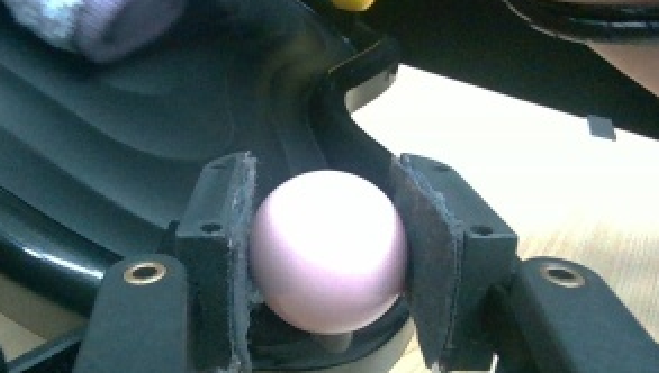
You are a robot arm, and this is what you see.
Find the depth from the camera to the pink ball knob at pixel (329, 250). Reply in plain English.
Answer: The depth is 8.4 cm.
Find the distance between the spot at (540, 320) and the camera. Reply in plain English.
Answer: 6.3 cm or so.
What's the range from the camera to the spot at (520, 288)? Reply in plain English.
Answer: Around 7.0 cm.
